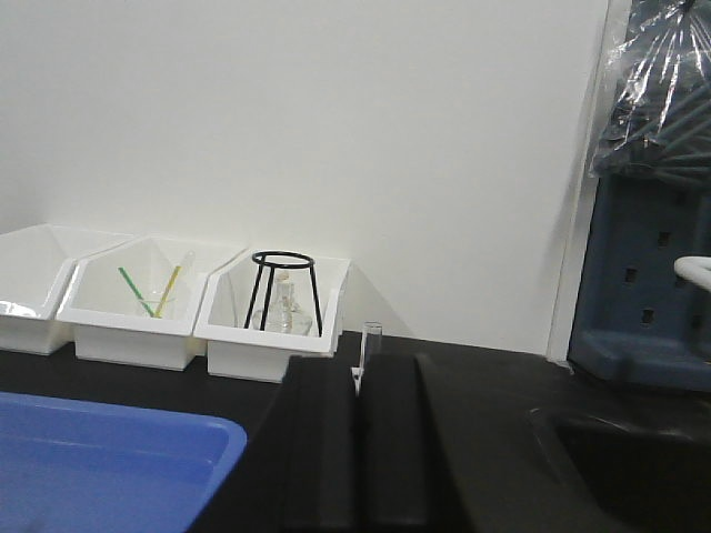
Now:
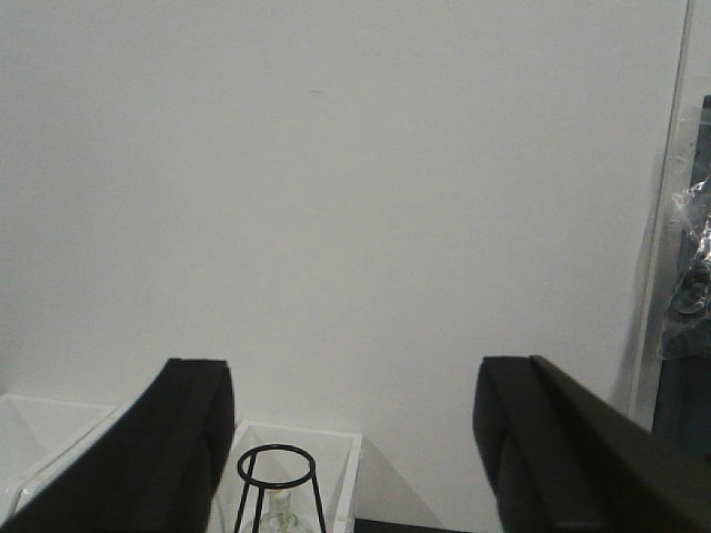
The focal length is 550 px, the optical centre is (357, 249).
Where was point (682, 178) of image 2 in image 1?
[617, 37]
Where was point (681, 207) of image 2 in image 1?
[615, 60]
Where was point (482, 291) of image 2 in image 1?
[454, 139]
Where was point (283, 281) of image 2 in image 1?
[287, 129]
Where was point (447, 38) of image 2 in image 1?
out of view
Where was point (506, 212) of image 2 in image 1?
[475, 70]
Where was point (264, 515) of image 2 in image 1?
[273, 299]
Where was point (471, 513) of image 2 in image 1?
[438, 326]
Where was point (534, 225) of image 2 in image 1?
[498, 82]
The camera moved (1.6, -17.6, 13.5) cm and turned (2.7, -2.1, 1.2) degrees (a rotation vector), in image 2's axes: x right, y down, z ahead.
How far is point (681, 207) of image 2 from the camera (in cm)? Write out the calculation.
Match in image 1: (615, 60)
Lens distortion: small
Without the rotation = (615, 60) rotated by (-2.7, 2.1, -1.2) degrees = (632, 80)
Parallax in y = 80 - 207 = -127 px
Pixels from centre = 80 - 249 = -169 px
Depth = (focal length * move down - pixels from centre * move ahead) / parallax = (550 * (-17.6) - (-169) * 13.5) / (-127) = (-9680 - (-2281.5)) / (-127) = -7398.5 / (-127) = 58.3 cm
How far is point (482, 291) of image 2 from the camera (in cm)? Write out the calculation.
Match in image 1: (454, 139)
Lens distortion: small
Without the rotation = (454, 139) rotated by (-2.7, 2.1, -1.2) degrees = (472, 163)
Parallax in y = 163 - 291 = -128 px
Pixels from centre = 163 - 249 = -86 px
Depth = (focal length * move down - pixels from centre * move ahead) / parallax = (550 * (-17.6) - (-86) * 13.5) / (-128) = (-9680 - (-1161)) / (-128) = -8519 / (-128) = 66.6 cm
